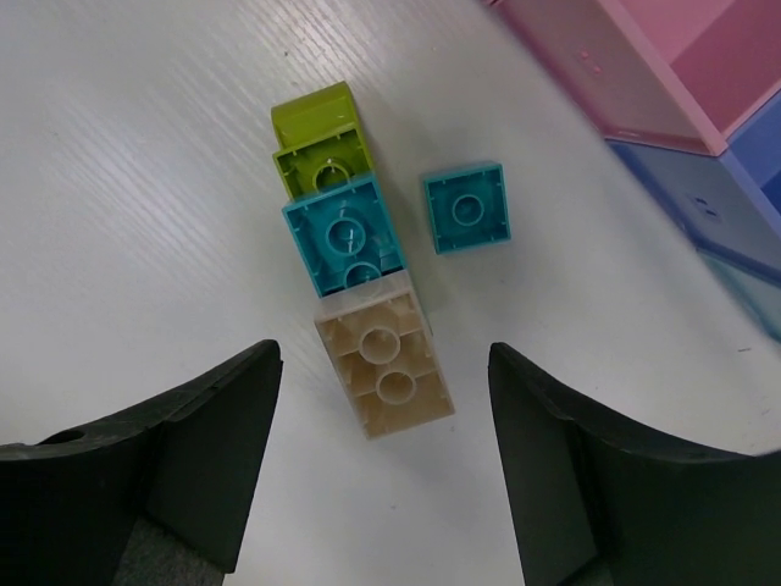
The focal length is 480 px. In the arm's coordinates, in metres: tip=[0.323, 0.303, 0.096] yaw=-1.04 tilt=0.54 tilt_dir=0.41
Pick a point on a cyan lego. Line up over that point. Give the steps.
Cyan lego: at (343, 231)
Going straight down, the gripper lands at: (382, 348)
Error right in the image ≈ -0.012 m
Error up in the image ≈ 0.033 m
Image right, in the arm's axes = (cos(yaw), sin(yaw)) = (cos(-1.04), sin(-1.04)) = (0.506, -0.862)
Image up, in the arm's axes = (-sin(yaw), cos(yaw)) = (0.862, 0.506)
Move = error right × image right + error up × image up = -0.012 × (0.506, -0.862) + 0.033 × (0.862, 0.506) = (0.022, 0.027) m
Target = tip + move = (0.323, 0.303) + (0.022, 0.027) = (0.345, 0.330) m
Distance to move = √(0.022² + 0.027²) = 0.035 m
Lined up before moving (within 0.02 m)? 0.035 ≥ 0.02, so no
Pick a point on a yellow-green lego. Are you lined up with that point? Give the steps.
Yellow-green lego: at (319, 131)
Going straight down, the gripper lands at: (382, 348)
Error right in the image ≈ -0.022 m
Error up in the image ≈ 0.064 m
Image right, in the arm's axes = (cos(yaw), sin(yaw)) = (cos(-1.04), sin(-1.04)) = (0.506, -0.862)
Image up, in the arm's axes = (-sin(yaw), cos(yaw)) = (0.862, 0.506)
Move = error right × image right + error up × image up = -0.022 × (0.506, -0.862) + 0.064 × (0.862, 0.506) = (0.044, 0.051) m
Target = tip + move = (0.323, 0.303) + (0.044, 0.051) = (0.367, 0.354) m
Distance to move = √(0.044² + 0.051²) = 0.067 m
Lined up (within 0.02 m)? 0.067 ≥ 0.02, so no
